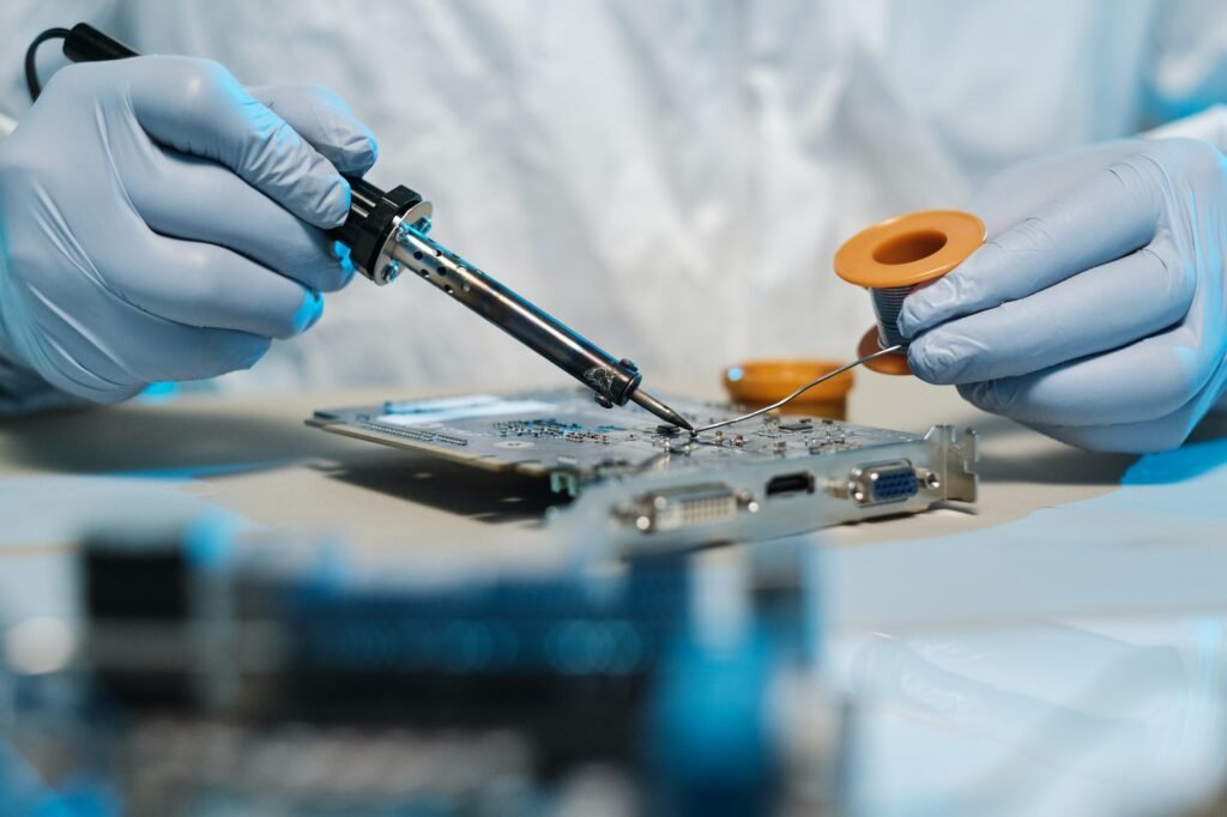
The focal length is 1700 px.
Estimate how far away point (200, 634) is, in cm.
31.9
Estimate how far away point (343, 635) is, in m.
0.32
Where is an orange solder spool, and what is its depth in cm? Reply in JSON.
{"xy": [904, 270], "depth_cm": 48.4}
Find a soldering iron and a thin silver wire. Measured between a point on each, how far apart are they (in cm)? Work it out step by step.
Soldering iron: at (418, 254), depth ≈ 50.8 cm
Thin silver wire: at (799, 391), depth ≈ 51.2 cm
Offset in the image plane ≈ 12.1 cm
Depth offset = 51.2 − 50.8 = 0.4 cm
Total distance = √(offset in the image plane² + depth offset²) = √(12.1² + 0.4²) = 12.1 cm
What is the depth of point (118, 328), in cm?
53.2
